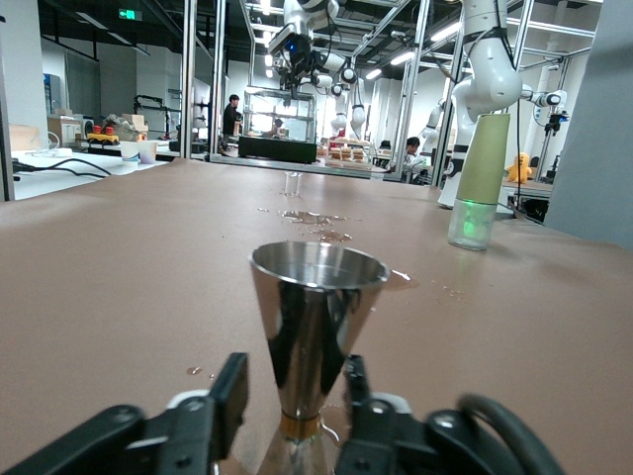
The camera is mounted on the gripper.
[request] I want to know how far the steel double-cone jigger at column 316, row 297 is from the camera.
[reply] That's 11.3 cm.
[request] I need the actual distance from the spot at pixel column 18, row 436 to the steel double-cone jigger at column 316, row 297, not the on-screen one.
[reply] Around 18.2 cm.
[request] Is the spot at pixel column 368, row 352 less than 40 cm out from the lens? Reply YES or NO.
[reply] YES
